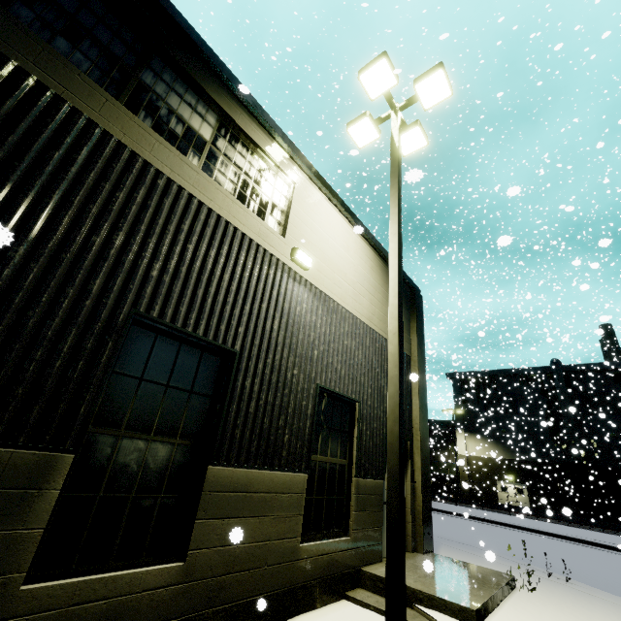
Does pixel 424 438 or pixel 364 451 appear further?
pixel 424 438

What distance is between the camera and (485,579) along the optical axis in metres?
6.20

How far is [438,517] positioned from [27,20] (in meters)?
24.8

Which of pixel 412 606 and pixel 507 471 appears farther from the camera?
pixel 507 471

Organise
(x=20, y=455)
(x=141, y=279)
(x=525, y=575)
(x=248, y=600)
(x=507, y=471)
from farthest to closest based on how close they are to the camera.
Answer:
1. (x=507, y=471)
2. (x=525, y=575)
3. (x=248, y=600)
4. (x=141, y=279)
5. (x=20, y=455)

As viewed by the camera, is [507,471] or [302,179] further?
[507,471]

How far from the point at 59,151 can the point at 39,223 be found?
88cm

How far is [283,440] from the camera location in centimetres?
502

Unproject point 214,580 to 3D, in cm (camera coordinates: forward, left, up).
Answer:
(374, 115, -326)

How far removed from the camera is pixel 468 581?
5.93 m

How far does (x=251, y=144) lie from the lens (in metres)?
5.91

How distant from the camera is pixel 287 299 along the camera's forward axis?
5.75 m

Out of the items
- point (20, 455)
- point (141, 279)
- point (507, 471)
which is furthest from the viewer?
point (507, 471)

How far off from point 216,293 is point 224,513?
2.93 m

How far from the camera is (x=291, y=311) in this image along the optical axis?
5.77 meters

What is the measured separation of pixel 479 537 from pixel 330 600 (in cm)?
1273

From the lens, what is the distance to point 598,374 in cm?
3534

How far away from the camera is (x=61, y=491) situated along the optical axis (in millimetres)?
2869

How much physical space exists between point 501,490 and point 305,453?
141 feet

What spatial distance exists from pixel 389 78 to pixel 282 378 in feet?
22.4

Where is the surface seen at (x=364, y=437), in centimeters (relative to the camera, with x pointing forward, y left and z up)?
(686, -119, -280)

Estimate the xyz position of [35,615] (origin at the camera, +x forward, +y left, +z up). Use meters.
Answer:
(2.56, 2.27, -2.51)

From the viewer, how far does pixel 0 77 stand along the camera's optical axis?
3.06 metres
